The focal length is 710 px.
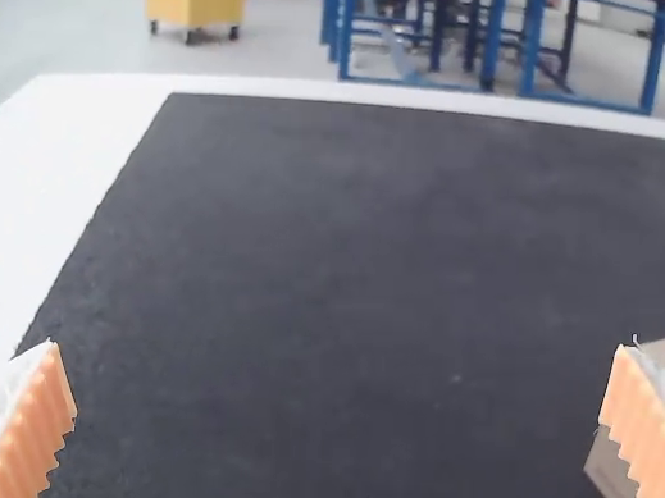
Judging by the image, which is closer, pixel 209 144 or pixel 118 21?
pixel 209 144

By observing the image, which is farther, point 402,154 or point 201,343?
point 402,154

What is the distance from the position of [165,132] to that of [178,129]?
0.018 m

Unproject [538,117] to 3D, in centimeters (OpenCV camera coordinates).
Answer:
(31.4, -20.2, 102.7)

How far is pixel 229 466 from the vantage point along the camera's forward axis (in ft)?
1.171

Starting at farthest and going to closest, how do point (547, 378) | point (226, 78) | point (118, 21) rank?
1. point (118, 21)
2. point (226, 78)
3. point (547, 378)

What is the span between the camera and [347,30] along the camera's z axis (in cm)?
325.7

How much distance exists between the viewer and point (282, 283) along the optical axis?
531 mm

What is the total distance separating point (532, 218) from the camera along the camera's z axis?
684 mm

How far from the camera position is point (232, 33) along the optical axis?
15.098 ft

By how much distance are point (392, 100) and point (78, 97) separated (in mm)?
455

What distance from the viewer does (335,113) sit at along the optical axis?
0.928m

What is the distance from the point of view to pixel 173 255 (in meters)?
0.553

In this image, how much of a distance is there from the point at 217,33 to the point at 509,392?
4.672 metres

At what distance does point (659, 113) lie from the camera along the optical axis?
3.867m

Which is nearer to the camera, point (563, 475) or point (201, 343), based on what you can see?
point (563, 475)

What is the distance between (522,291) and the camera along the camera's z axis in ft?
1.806

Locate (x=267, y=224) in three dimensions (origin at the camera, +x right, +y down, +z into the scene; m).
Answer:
(-0.057, -0.021, 0.616)

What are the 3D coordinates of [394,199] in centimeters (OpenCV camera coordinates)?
(6.0, -4.9, 69.0)

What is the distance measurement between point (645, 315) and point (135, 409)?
0.400 metres

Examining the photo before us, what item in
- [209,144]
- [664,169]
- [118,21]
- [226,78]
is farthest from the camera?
[118,21]

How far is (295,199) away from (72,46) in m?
4.279

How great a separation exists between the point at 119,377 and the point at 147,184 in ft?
0.989
